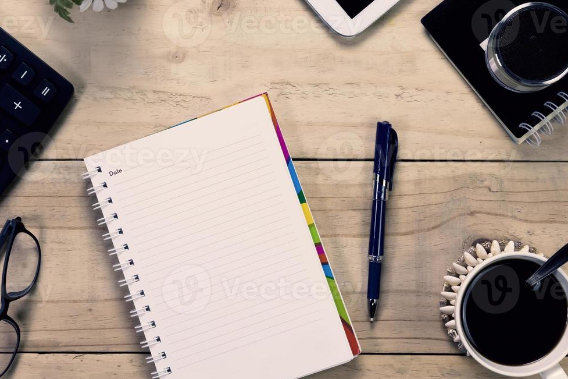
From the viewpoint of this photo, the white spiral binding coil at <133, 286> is 57 centimeters away.
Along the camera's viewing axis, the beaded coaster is 55 centimeters out.
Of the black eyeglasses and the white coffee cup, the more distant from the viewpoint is the black eyeglasses.
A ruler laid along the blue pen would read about 15 centimeters.
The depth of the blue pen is 57 centimeters.
